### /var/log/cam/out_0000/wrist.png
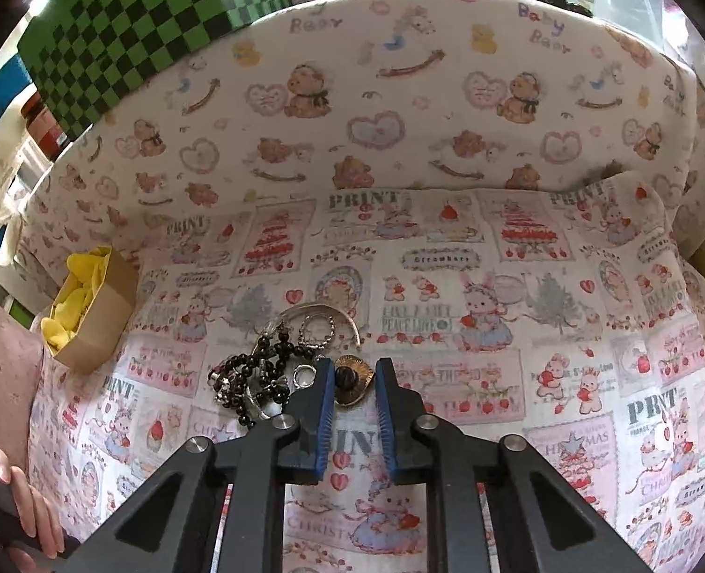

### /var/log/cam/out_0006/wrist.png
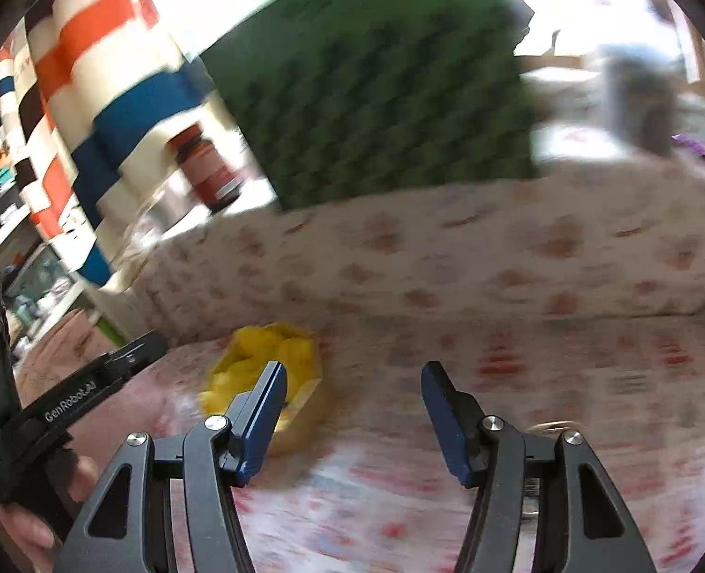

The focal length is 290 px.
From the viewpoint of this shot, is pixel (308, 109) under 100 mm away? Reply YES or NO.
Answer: NO
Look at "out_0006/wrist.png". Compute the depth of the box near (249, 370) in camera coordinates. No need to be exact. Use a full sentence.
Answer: From where the picture was taken, the box near (249, 370) is about 273 mm away.
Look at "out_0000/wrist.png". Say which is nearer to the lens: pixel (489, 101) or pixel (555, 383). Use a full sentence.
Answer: Depth-wise, of pixel (489, 101) and pixel (555, 383), the nearer is pixel (555, 383).
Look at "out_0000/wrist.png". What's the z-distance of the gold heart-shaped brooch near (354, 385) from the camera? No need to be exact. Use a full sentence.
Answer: Looking through the camera, the gold heart-shaped brooch near (354, 385) is about 126 mm away.
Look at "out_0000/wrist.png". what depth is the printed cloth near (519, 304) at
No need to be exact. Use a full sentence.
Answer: The camera sees the printed cloth near (519, 304) at a depth of 134 mm.
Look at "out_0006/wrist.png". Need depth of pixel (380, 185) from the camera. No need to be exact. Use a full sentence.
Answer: Measured from the camera, pixel (380, 185) is 159 mm away.
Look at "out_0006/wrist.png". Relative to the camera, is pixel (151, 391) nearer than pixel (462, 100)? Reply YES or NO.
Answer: NO
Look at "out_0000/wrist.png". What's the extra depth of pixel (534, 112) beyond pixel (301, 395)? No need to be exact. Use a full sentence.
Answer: Depth-wise, pixel (534, 112) exceeds pixel (301, 395) by 39 mm.
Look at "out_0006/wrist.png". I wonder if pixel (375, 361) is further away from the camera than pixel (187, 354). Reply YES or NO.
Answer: NO
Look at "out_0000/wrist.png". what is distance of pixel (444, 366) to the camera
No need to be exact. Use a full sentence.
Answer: The distance from the camera to pixel (444, 366) is 126 mm.
